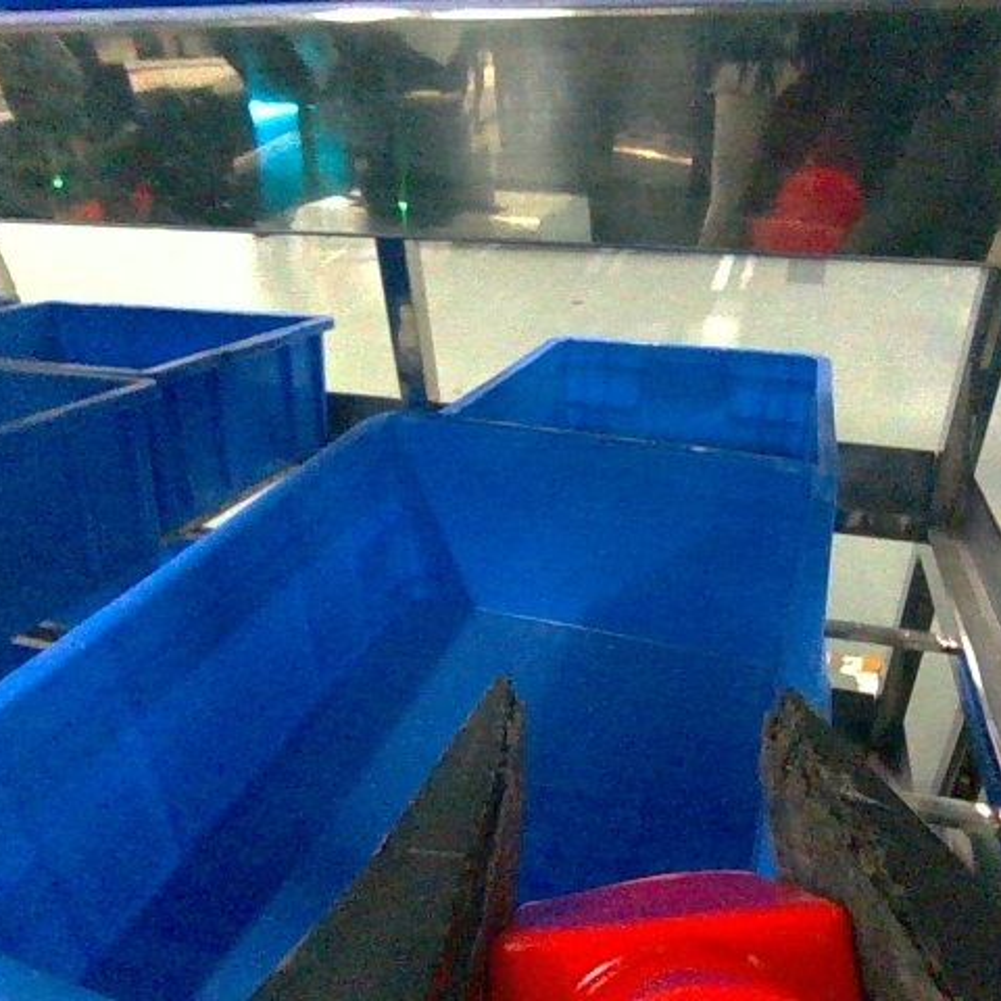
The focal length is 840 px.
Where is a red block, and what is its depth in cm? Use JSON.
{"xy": [676, 945], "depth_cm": 7.0}
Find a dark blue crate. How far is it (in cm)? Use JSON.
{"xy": [199, 689], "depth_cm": 45.2}
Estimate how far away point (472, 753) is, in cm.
8.3
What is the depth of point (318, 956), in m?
0.062
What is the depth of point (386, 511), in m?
0.627
